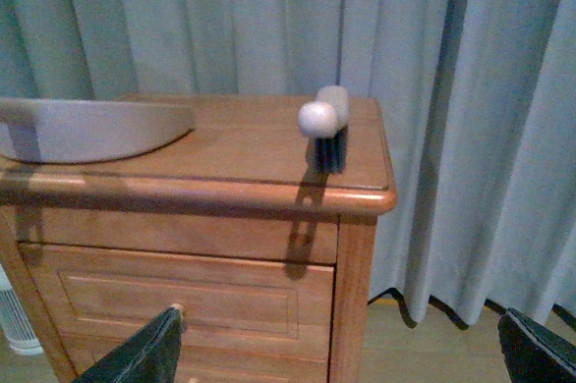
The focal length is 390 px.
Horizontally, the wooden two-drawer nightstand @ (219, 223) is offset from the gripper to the left.
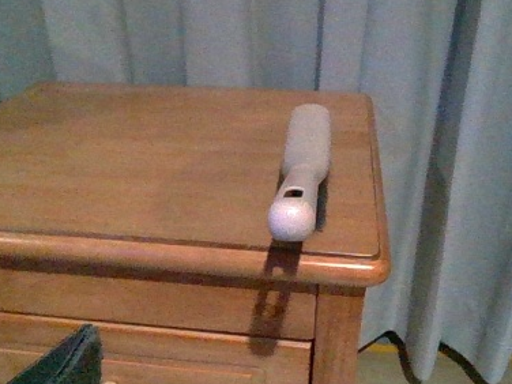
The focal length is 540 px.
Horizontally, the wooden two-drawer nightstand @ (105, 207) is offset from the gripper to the left.
